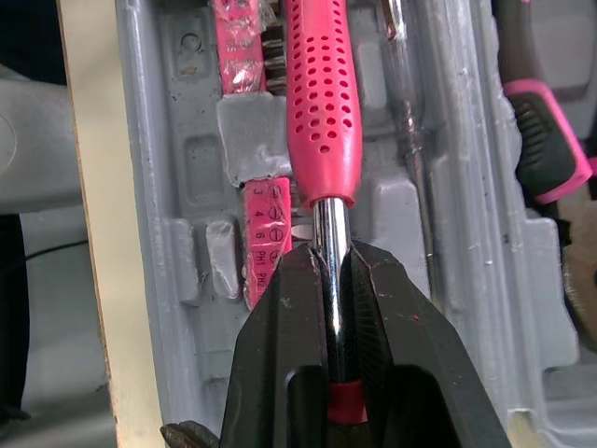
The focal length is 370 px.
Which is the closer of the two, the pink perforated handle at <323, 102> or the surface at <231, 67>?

the pink perforated handle at <323, 102>

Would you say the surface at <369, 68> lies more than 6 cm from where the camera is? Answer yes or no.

yes

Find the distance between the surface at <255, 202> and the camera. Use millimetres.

around 130 mm

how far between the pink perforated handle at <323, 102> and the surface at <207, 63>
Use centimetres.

around 6.4 cm

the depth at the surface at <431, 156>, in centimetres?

around 12.8 cm

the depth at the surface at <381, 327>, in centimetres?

around 6.2 cm

